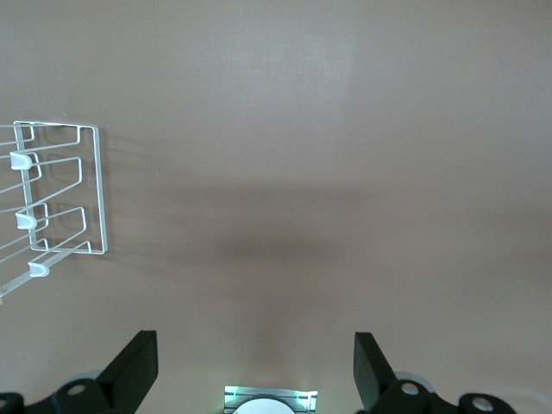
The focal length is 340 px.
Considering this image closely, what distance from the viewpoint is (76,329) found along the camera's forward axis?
663mm

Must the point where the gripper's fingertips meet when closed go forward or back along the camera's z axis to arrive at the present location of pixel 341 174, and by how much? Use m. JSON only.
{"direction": "forward", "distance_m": 0.409}

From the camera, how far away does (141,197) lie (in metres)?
0.586

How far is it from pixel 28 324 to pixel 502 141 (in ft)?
3.095

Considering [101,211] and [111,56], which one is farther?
[101,211]

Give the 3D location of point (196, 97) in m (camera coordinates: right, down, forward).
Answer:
(-0.133, -0.182, 0.539)

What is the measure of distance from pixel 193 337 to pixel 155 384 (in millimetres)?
147

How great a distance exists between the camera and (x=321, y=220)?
0.596 metres

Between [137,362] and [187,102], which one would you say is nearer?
[137,362]

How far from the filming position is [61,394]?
0.102 meters

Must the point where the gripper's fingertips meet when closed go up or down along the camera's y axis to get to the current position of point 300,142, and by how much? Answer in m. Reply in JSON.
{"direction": "up", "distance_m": 0.176}

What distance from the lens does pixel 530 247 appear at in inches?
24.00

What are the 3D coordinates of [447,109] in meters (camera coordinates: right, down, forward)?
(0.275, -0.166, 0.541)

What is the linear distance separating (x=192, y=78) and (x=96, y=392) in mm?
510

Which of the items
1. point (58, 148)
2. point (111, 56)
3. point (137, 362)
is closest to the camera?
point (137, 362)

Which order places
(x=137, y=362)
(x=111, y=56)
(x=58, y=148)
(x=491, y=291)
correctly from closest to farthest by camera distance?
(x=137, y=362), (x=111, y=56), (x=58, y=148), (x=491, y=291)

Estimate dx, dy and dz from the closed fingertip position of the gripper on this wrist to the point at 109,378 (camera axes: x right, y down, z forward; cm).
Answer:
(-4.8, -0.4, -5.0)

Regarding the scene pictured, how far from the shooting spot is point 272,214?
0.594 meters

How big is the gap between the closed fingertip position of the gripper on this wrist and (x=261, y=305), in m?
0.497

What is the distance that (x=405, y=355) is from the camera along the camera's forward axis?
26.69 inches

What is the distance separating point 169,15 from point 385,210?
47.1 cm

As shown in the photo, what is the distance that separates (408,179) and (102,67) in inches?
21.07

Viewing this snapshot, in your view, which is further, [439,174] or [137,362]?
[439,174]

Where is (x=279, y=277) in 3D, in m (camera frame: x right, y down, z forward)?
(0.002, 0.125, 0.629)

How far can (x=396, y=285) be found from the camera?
633 millimetres

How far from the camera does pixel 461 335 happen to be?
664mm

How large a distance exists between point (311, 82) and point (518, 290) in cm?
55.2
